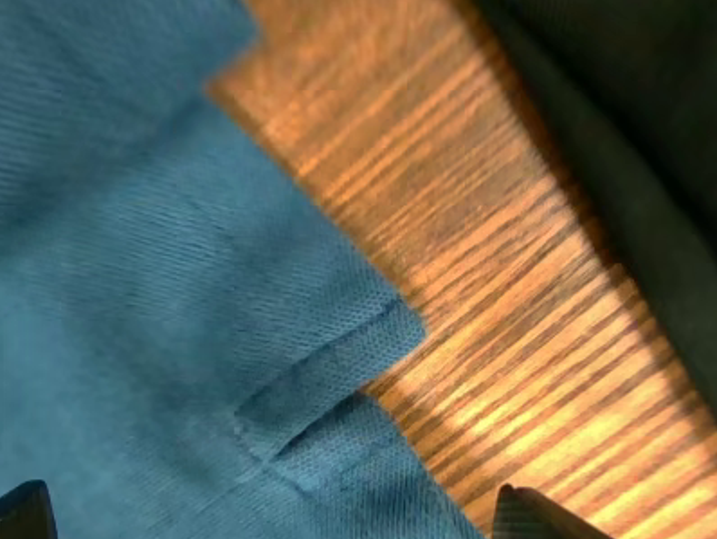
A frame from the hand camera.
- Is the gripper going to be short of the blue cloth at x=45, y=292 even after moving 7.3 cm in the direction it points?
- No
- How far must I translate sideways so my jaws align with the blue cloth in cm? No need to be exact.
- Left: 5 cm
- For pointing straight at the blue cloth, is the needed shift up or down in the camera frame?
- Up
